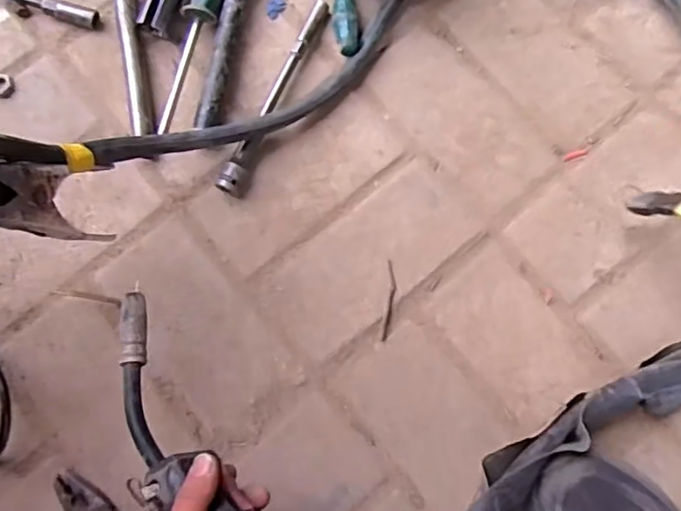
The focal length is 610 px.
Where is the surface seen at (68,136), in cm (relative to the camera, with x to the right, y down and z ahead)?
(-24.7, -10.8, 55.3)

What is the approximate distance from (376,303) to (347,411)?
0.308 feet

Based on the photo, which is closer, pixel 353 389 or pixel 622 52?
pixel 353 389

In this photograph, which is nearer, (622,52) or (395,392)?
(395,392)

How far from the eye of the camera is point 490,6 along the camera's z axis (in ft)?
1.92

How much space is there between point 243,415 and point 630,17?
1.682ft

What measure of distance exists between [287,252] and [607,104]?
0.33 metres

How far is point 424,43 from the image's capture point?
1.891 feet

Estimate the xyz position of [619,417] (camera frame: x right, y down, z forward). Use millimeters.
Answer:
(228, 133, 506)

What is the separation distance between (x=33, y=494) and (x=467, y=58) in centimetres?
53.5

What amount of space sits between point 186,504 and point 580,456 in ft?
0.95

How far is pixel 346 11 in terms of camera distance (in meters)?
0.55

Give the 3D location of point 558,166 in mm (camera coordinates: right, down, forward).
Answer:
(197, -80, 552)

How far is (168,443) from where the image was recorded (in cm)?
50.2

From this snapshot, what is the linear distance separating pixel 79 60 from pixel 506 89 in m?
0.40

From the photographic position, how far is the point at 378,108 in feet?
1.84

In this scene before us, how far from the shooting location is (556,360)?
52.5cm

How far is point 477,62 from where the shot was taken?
57.4 centimetres

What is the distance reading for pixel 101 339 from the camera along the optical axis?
51.7 centimetres

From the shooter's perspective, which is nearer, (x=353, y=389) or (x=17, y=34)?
(x=353, y=389)

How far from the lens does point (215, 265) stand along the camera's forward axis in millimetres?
535
